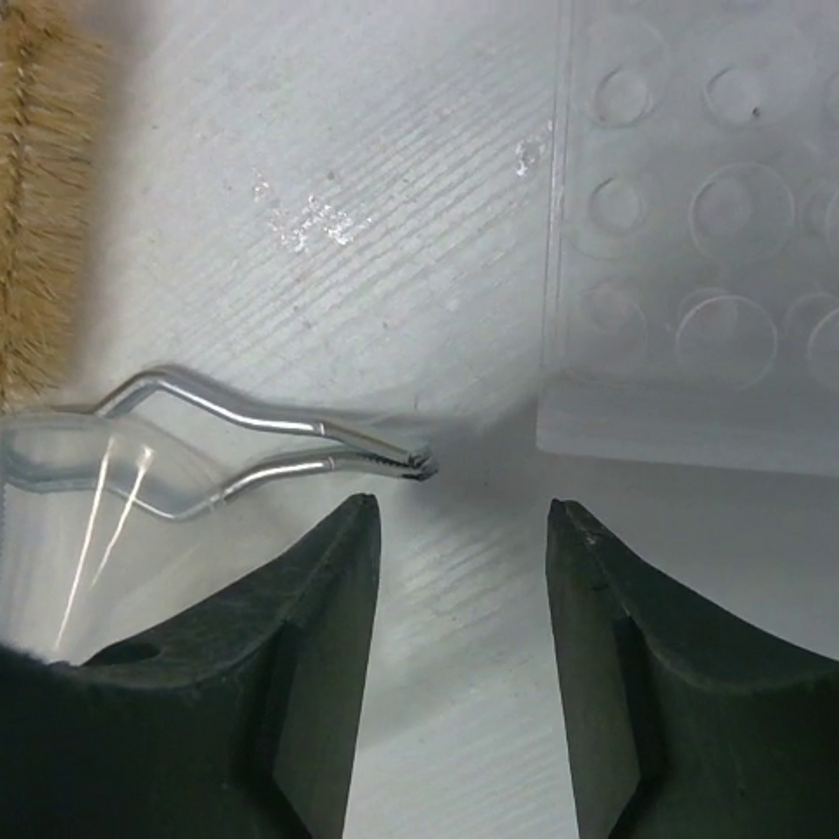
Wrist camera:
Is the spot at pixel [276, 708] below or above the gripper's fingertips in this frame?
In the frame, the spot at pixel [276, 708] is below the gripper's fingertips.
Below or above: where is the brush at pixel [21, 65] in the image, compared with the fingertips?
The brush at pixel [21, 65] appears above the fingertips in the image.
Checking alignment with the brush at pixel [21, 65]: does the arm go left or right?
Should be left.
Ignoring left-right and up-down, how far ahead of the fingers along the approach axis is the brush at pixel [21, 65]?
The brush at pixel [21, 65] is 7.1 centimetres ahead.
